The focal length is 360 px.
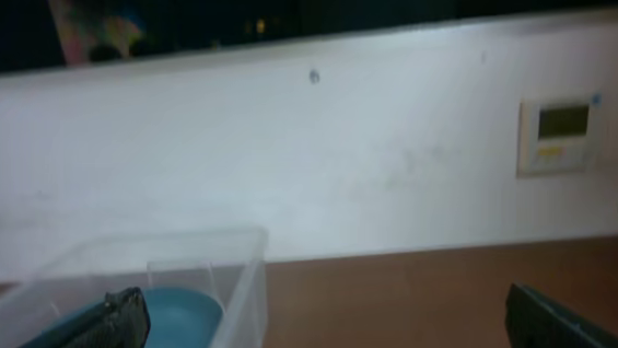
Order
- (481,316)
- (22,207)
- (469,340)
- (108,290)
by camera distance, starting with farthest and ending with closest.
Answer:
(22,207) → (108,290) → (481,316) → (469,340)

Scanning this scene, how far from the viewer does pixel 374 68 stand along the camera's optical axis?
1.869ft

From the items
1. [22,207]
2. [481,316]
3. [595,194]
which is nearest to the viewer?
[481,316]

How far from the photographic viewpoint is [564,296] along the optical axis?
478mm

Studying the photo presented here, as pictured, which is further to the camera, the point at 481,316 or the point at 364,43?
the point at 364,43

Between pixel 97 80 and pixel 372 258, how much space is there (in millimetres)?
568

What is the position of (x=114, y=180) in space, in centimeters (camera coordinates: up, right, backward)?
(-1.1, -35.6, -65.7)

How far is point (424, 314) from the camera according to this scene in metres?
0.478

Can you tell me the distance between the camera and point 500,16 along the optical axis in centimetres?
54.5

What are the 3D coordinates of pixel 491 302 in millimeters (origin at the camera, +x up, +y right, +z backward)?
(-179, 255, -484)

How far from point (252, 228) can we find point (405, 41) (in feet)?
1.213

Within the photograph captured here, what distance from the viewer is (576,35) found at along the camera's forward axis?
0.526 m

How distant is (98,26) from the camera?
1.924 ft

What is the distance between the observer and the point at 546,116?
555 millimetres

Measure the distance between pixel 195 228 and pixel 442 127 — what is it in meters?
0.480

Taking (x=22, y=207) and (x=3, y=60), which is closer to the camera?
(x=3, y=60)

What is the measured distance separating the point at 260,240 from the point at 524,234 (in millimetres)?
483

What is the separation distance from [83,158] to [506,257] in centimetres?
76.5

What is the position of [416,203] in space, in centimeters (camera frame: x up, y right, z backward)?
(-5.2, 19.2, -62.8)

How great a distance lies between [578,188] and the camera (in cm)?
59.4

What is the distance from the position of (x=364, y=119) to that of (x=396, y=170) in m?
0.104

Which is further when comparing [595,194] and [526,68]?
[595,194]

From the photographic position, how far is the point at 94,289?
1.648 feet
